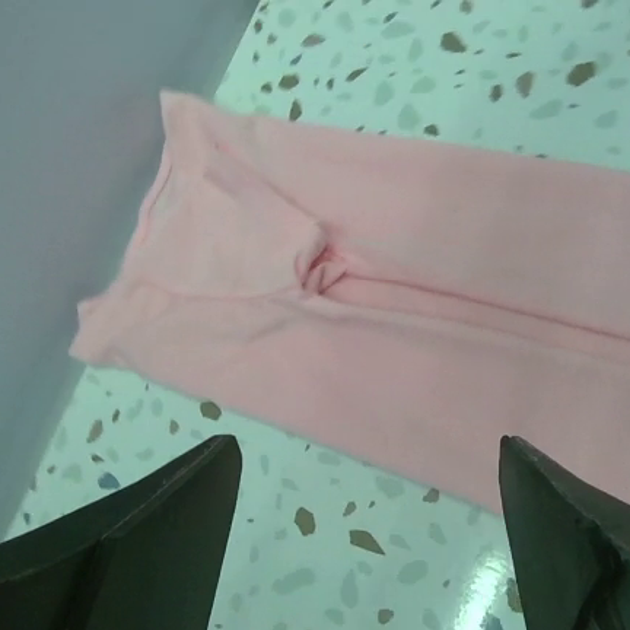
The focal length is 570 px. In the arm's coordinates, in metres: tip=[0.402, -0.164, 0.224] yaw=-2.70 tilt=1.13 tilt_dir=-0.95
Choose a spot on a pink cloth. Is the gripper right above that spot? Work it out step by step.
Pink cloth: pixel (407, 302)
Spot straight below the gripper: (507, 478)
Offset right in the picture ≈ -0.062 m
Offset up in the picture ≈ 0.118 m
Picture right, in the arm's axes = (cos(yaw), sin(yaw)) = (cos(-2.70), sin(-2.70)) = (-0.904, -0.427)
Picture up, in the arm's axes = (-sin(yaw), cos(yaw)) = (0.427, -0.904)
Move = offset right × picture right + offset up × picture up = -0.062 × (-0.904, -0.427) + 0.118 × (0.427, -0.904) = (0.106, -0.080) m
Goal = tip + move = (0.402, -0.164) + (0.106, -0.080) = (0.508, -0.244) m
Distance to move = √(0.106² + (-0.080)²) = 0.133 m
Lined up (within 0.02 m)? 0.133 ≥ 0.02, so no
